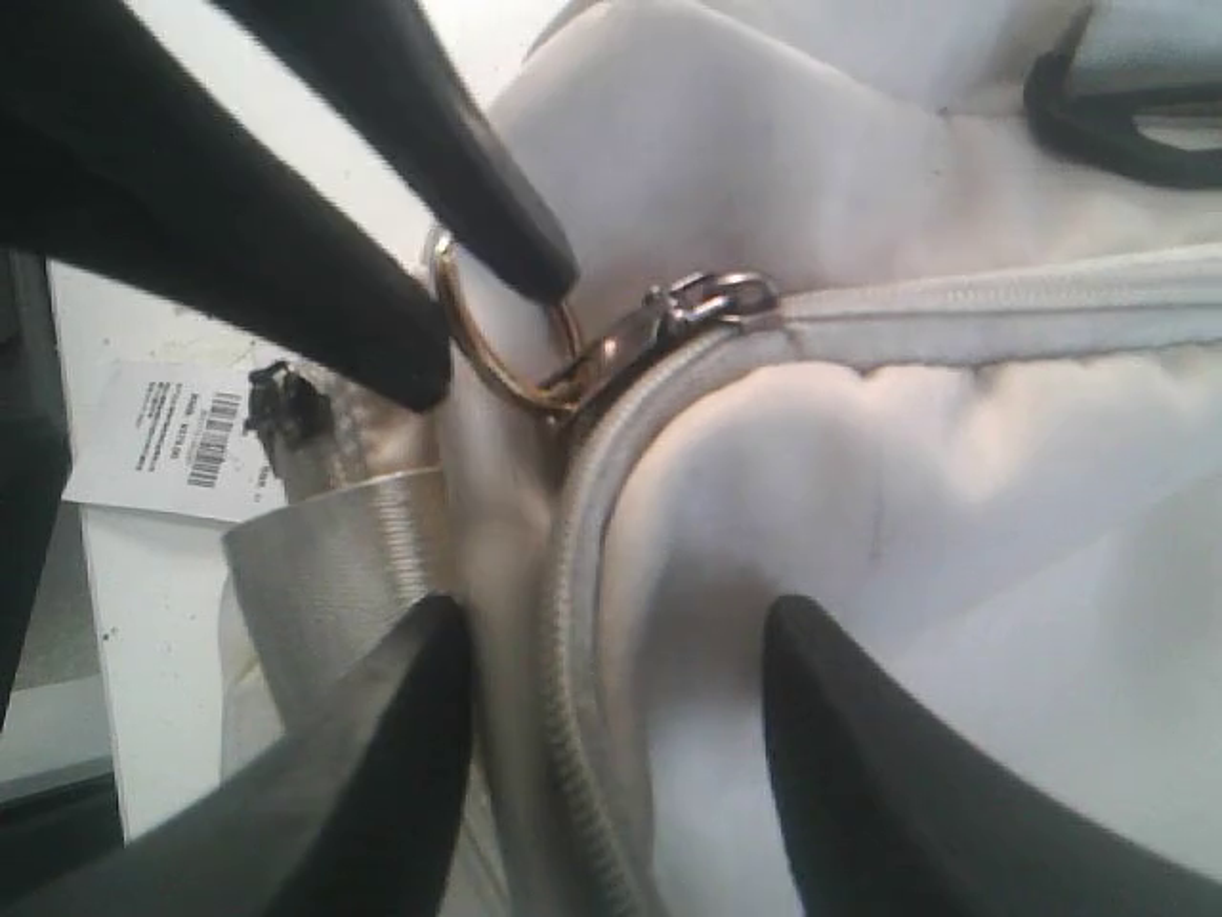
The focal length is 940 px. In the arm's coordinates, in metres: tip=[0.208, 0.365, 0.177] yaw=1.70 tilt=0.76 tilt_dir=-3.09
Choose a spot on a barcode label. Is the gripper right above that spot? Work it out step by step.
Barcode label: pixel (182, 449)
Going straight down, the gripper lands at: (558, 756)
Offset right in the image ≈ -0.118 m
Offset up in the image ≈ 0.088 m
Image right, in the arm's axes = (cos(yaw), sin(yaw)) = (cos(1.70), sin(1.70)) = (-0.129, 0.992)
Image up, in the arm's axes = (-sin(yaw), cos(yaw)) = (-0.992, -0.129)
Move = offset right × image right + offset up × image up = -0.118 × (-0.129, 0.992) + 0.088 × (-0.992, -0.129) = (-0.072, -0.128) m
Target = tip + move = (0.208, 0.365) + (-0.072, -0.128) = (0.136, 0.237) m
Distance to move = √((-0.072)² + (-0.128)²) = 0.147 m
Lined up (within 0.02 m)? 0.147 ≥ 0.02, so no
